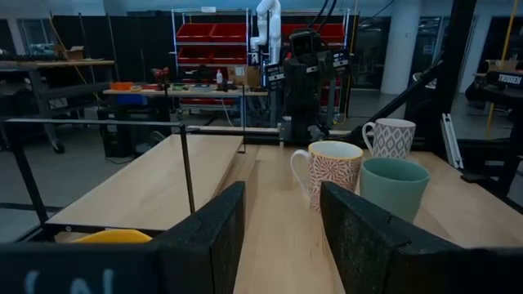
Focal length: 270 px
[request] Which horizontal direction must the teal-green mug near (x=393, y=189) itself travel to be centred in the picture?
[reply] left
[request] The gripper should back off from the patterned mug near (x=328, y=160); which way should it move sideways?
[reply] left
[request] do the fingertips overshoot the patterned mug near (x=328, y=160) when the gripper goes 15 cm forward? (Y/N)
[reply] N
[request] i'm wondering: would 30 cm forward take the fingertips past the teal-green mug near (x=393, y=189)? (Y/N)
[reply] Y
